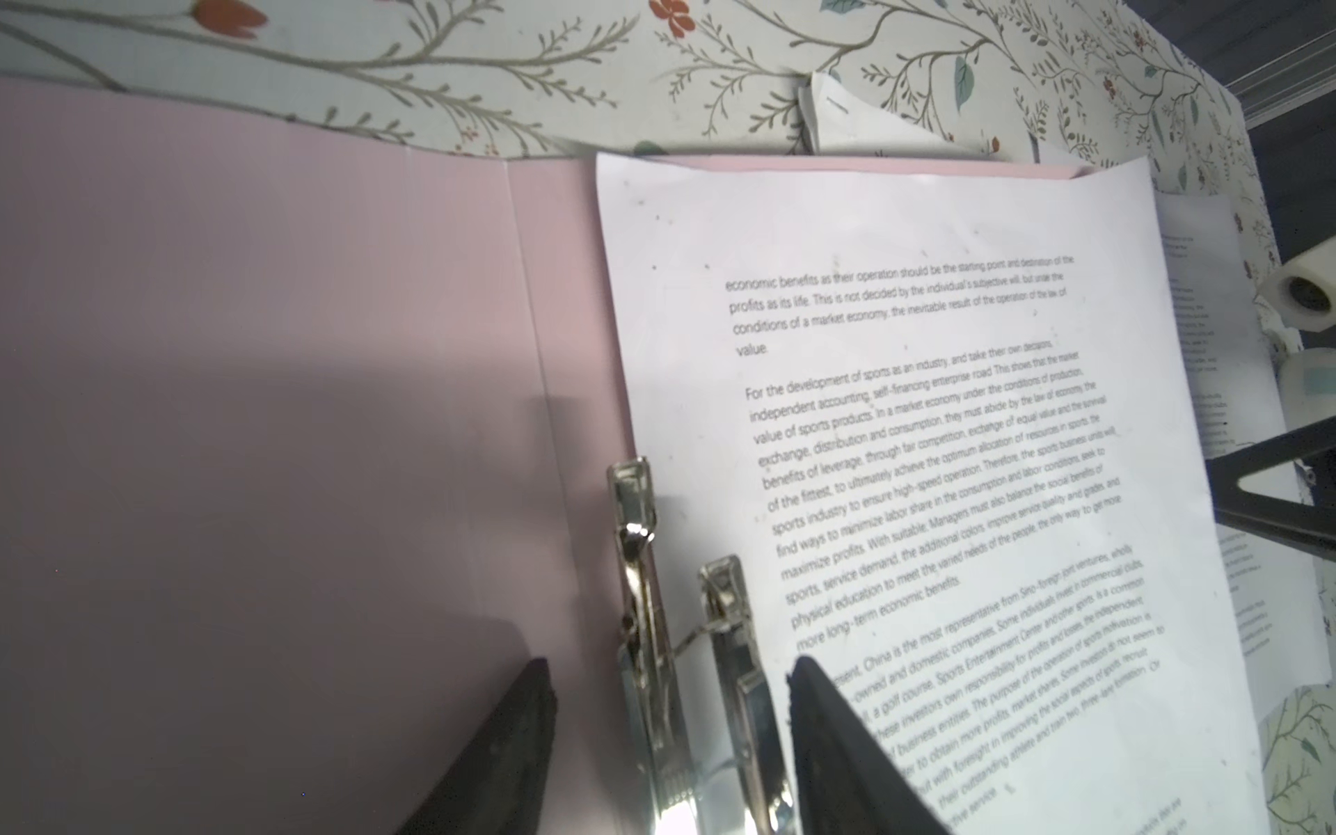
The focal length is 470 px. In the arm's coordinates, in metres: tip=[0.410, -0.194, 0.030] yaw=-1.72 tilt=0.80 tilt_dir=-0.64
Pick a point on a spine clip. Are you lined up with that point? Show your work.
Spine clip: at (635, 548)
Going straight down, the gripper lands at: (648, 678)
Gap right in the image ≈ -0.006 m
Gap up in the image ≈ 0.026 m
Image right, in the arm's axes = (cos(yaw), sin(yaw)) = (cos(-1.72), sin(-1.72)) = (-0.149, -0.989)
Image up, in the arm's axes = (-sin(yaw), cos(yaw)) = (0.989, -0.149)
Move = gap right × image right + gap up × image up = -0.006 × (-0.149, -0.989) + 0.026 × (0.989, -0.149) = (0.027, 0.002) m
New position = tip + move = (0.410, -0.194) + (0.027, 0.002) = (0.437, -0.192) m
Distance to move = √(0.027² + 0.002²) = 0.027 m
Lined up (within 0.02 m)? 0.027 ≥ 0.02, so no
